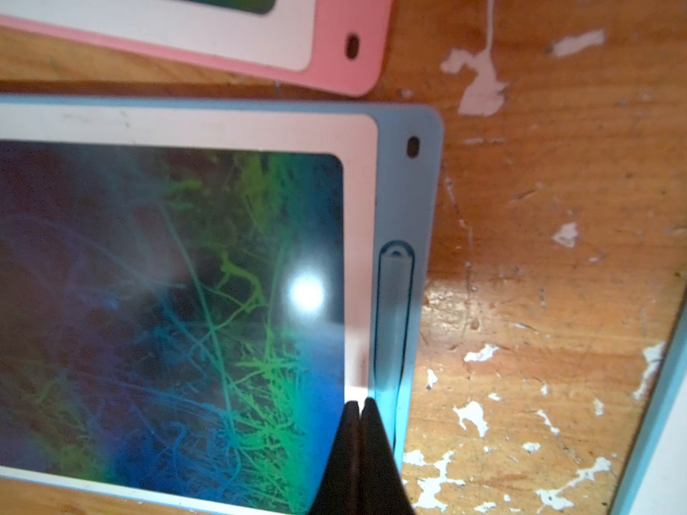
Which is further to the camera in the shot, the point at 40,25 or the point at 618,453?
the point at 618,453

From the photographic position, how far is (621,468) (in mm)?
105

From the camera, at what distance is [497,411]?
0.350ft

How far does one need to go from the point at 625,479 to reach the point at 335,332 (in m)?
0.126

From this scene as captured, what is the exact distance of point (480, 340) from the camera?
9.6 cm

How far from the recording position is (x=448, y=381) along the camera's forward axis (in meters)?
0.105

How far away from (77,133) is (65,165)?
10mm

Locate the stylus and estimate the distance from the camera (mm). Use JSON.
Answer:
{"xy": [392, 312], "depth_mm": 90}

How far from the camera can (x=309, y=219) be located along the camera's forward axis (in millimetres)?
82

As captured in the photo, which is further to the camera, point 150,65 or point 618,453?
point 618,453

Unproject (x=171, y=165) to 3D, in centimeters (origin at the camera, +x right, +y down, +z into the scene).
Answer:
(-4.6, -2.3, 8.2)

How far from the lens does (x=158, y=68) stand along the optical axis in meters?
0.076

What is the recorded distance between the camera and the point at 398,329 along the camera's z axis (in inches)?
3.65

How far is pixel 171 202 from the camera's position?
8.6cm

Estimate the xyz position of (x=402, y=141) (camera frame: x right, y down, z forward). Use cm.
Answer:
(1.5, -2.7, 7.0)

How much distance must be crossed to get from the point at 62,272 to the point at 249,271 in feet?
0.215

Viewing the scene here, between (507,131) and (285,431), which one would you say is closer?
(507,131)

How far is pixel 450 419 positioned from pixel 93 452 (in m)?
0.174
